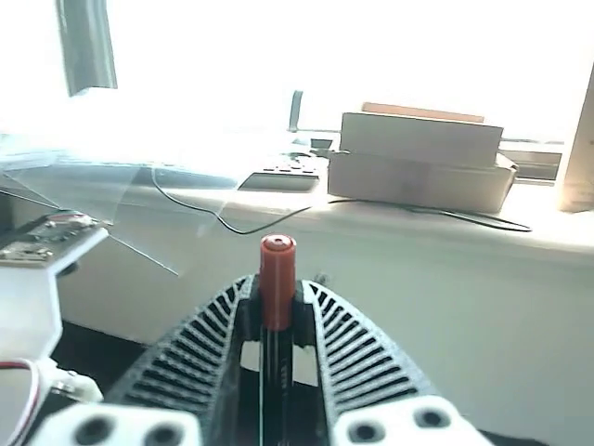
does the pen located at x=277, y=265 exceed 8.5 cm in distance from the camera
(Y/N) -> Y
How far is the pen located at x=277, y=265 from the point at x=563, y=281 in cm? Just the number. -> 37.0
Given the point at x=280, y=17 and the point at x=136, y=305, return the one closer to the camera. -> point at x=136, y=305
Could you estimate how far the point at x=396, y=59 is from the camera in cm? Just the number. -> 78.7
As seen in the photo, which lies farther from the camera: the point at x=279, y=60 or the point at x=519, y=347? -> point at x=279, y=60
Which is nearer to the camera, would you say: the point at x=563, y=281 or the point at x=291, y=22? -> point at x=563, y=281
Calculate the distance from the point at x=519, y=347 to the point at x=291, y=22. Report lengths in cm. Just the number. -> 68.4
